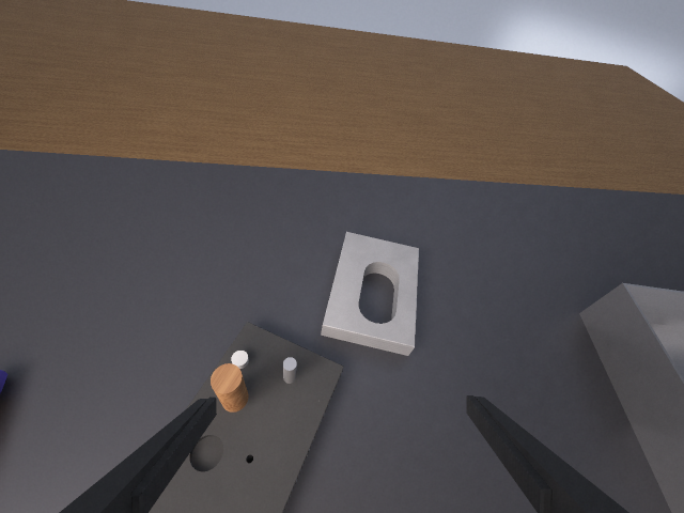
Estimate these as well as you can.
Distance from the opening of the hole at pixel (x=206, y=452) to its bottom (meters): 0.005 m
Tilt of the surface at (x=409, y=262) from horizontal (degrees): 0°
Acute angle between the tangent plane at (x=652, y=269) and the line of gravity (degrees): 90°
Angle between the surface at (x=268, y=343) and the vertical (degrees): 90°
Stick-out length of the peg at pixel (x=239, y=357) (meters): 0.006 m
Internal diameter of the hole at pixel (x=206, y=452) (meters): 0.020 m
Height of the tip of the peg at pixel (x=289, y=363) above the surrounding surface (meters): 0.027 m
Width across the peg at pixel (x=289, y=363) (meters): 0.009 m
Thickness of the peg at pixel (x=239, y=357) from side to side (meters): 0.012 m
